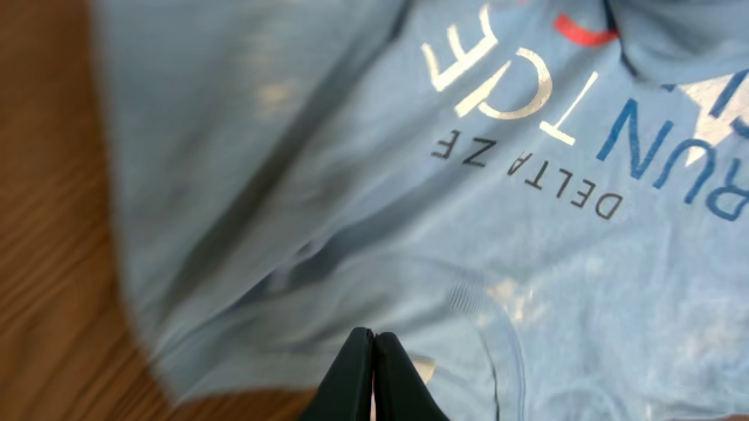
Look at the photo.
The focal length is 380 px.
I can touch the T-shirt at pixel (442,171) with my fingertips by moving 32 millimeters to the right, 10 millimeters up and 101 millimeters forward.
